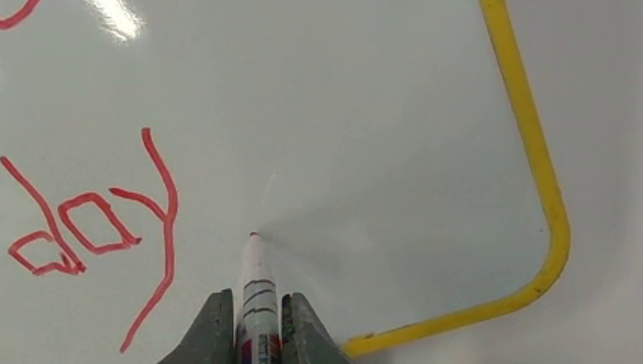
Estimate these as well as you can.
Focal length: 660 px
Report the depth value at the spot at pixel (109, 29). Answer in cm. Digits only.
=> 18.8
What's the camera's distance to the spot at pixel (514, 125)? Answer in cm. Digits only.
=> 19.3
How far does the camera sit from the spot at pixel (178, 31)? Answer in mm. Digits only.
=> 187
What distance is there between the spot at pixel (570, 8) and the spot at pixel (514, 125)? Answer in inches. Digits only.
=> 5.1
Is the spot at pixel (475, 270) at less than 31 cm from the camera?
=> yes
